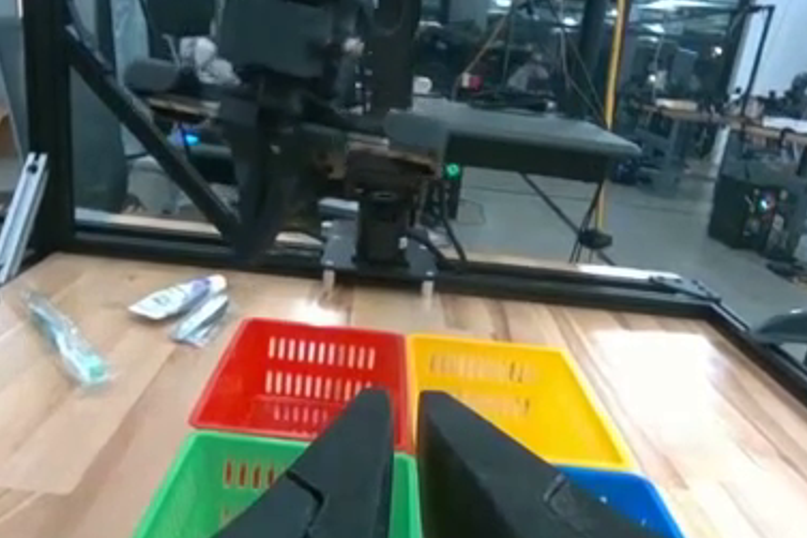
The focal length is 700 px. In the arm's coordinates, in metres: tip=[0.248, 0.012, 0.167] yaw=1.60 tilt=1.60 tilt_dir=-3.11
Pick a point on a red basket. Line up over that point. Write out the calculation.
Red basket: at (296, 367)
Going straight down, the gripper lands: below the picture
Offset right in the picture ≈ -0.034 m
Offset up in the picture ≈ 0.350 m
Picture right, in the arm's axes = (cos(yaw), sin(yaw)) = (cos(1.60), sin(1.60)) = (-0.029, 1.000)
Picture up, in the arm's axes = (-sin(yaw), cos(yaw)) = (-1.000, -0.029)
Move = offset right · picture right + offset up · picture up = -0.034 · (-0.029, 1.000) + 0.350 · (-1.000, -0.029) = (-0.349, -0.044) m
Goal = tip + move = (0.248, 0.012) + (-0.349, -0.044) = (-0.101, -0.032) m
Length of the move = √((-0.349)² + (-0.044)²) = 0.352 m
Lined up before moving (within 0.02 m)? 0.352 ≥ 0.02, so no
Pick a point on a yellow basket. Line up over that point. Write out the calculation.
Yellow basket: at (514, 380)
Going straight down, the gripper lands: below the picture
Offset right in the picture ≈ 0.119 m
Offset up in the picture ≈ 0.347 m
Picture right, in the arm's axes = (cos(yaw), sin(yaw)) = (cos(1.60), sin(1.60)) = (-0.029, 1.000)
Picture up, in the arm's axes = (-sin(yaw), cos(yaw)) = (-1.000, -0.029)
Move = offset right · picture right + offset up · picture up = 0.119 · (-0.029, 1.000) + 0.347 · (-1.000, -0.029) = (-0.350, 0.109) m
Goal = tip + move = (0.248, 0.012) + (-0.350, 0.109) = (-0.102, 0.121) m
Length of the move = √((-0.350)² + 0.109²) = 0.367 m
Lined up before moving (within 0.02 m)? 0.367 ≥ 0.02, so no
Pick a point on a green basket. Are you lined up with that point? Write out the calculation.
Green basket: at (223, 470)
Going straight down, the gripper lands: below the picture
Offset right in the picture ≈ -0.060 m
Offset up in the picture ≈ 0.200 m
Picture right, in the arm's axes = (cos(yaw), sin(yaw)) = (cos(1.60), sin(1.60)) = (-0.029, 1.000)
Picture up, in the arm's axes = (-sin(yaw), cos(yaw)) = (-1.000, -0.029)
Move = offset right · picture right + offset up · picture up = -0.060 · (-0.029, 1.000) + 0.200 · (-1.000, -0.029) = (-0.198, -0.066) m
Goal = tip + move = (0.248, 0.012) + (-0.198, -0.066) = (0.050, -0.054) m
Length of the move = √((-0.198)² + (-0.066)²) = 0.209 m
Lined up (within 0.02 m)? 0.209 ≥ 0.02, so no
